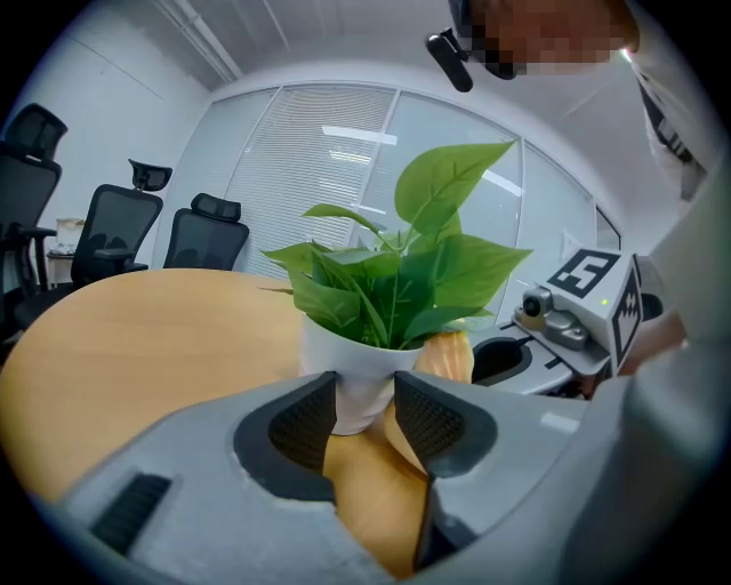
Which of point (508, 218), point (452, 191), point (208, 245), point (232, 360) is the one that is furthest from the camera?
point (508, 218)

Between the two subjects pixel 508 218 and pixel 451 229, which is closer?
pixel 451 229

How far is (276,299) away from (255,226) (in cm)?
96.5

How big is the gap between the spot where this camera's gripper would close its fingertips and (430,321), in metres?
0.046

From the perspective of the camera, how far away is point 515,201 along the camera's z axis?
988mm

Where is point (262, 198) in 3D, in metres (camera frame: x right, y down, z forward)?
(-0.764, -0.661, 1.064)

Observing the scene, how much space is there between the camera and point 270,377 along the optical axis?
0.542 ft

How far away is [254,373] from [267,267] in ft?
3.642

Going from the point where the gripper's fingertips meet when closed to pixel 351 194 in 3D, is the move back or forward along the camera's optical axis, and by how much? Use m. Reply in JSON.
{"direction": "forward", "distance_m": 0.929}

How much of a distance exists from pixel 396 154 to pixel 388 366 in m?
1.338

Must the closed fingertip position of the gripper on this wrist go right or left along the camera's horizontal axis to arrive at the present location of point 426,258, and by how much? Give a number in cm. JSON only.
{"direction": "right", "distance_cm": 3.3}

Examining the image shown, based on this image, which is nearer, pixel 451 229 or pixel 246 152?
pixel 451 229

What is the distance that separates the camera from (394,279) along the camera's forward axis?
0.392 ft

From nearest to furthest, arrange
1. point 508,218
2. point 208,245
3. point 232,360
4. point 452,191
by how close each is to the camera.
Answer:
1. point 452,191
2. point 232,360
3. point 208,245
4. point 508,218

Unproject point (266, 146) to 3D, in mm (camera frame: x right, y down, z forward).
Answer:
(-804, -1140, 1036)

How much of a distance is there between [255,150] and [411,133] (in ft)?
4.081

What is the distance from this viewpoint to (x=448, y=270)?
0.383 ft

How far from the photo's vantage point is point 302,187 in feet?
3.439

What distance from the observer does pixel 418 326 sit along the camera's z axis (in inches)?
4.44

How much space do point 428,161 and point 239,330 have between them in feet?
1.042

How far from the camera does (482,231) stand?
3.329ft

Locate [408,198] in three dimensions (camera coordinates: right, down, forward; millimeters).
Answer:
(30, -67, 117)

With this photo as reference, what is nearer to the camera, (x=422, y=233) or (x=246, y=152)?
(x=422, y=233)

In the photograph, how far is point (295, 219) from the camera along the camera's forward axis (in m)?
1.064

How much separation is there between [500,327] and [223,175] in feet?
6.330

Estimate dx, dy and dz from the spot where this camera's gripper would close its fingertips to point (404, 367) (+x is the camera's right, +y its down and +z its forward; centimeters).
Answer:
(1.9, 0.3, 0.5)

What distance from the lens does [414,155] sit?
100.1 centimetres
